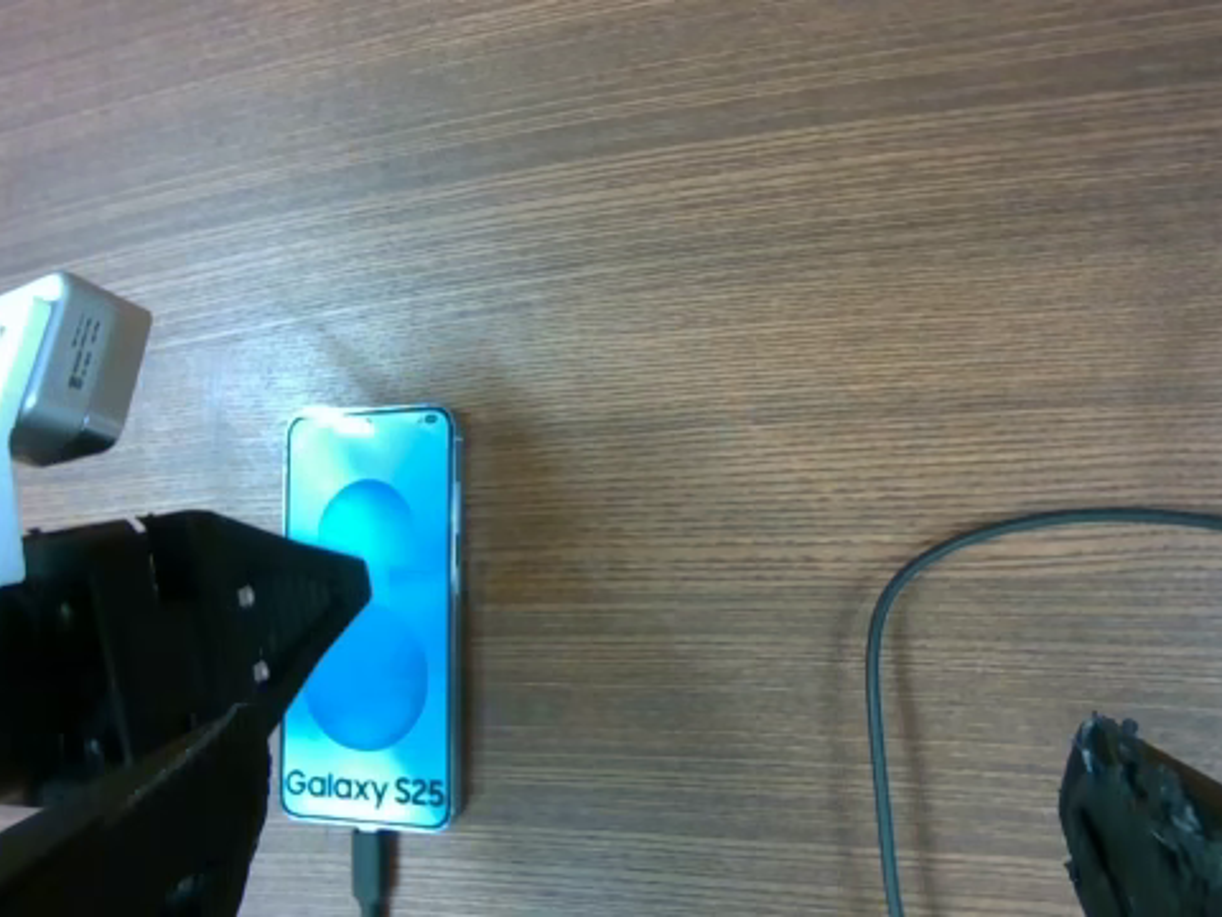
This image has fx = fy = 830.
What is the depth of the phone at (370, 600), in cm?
28.8
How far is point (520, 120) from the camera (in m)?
0.30
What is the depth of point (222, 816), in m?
0.09
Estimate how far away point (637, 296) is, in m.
0.29
